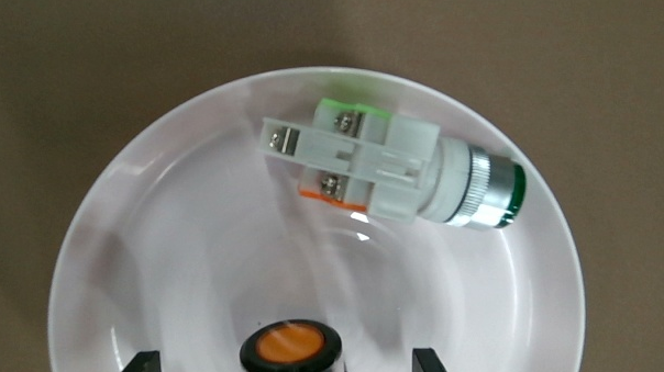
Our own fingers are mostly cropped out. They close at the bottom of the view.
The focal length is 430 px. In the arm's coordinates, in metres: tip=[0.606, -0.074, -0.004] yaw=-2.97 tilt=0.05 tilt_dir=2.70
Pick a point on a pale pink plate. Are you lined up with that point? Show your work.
Pale pink plate: pixel (158, 257)
Where the gripper would land: (286, 357)
Gap right in the image ≈ -0.046 m
Gap up in the image ≈ 0.041 m
Image right, in the arm's axes = (cos(yaw), sin(yaw)) = (cos(-2.97), sin(-2.97)) = (-0.985, -0.171)
Image up, in the arm's axes = (-sin(yaw), cos(yaw)) = (0.171, -0.985)
Move = gap right * image right + gap up * image up = -0.046 * (-0.985, -0.171) + 0.041 * (0.171, -0.985) = (0.052, -0.033) m
Goal = tip + move = (0.606, -0.074) + (0.052, -0.033) = (0.658, -0.107) m
Distance to move = sqrt(0.052^2 + (-0.033)^2) = 0.062 m
Lined up (within 0.02 m)? 0.062 >= 0.02, so no
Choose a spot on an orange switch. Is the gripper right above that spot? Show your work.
Orange switch: pixel (288, 358)
Where the gripper would land: (286, 357)
Gap right in the image ≈ 0.001 m
Gap up in the image ≈ 0.015 m
Image right, in the arm's axes = (cos(yaw), sin(yaw)) = (cos(-2.97), sin(-2.97)) = (-0.985, -0.171)
Image up, in the arm's axes = (-sin(yaw), cos(yaw)) = (0.171, -0.985)
Move = gap right * image right + gap up * image up = 0.001 * (-0.985, -0.171) + 0.015 * (0.171, -0.985) = (0.002, -0.015) m
Goal = tip + move = (0.606, -0.074) + (0.002, -0.015) = (0.608, -0.089) m
Distance to move = sqrt(0.002^2 + (-0.015)^2) = 0.015 m
Lined up (within 0.02 m)? 0.015 < 0.02, so yes
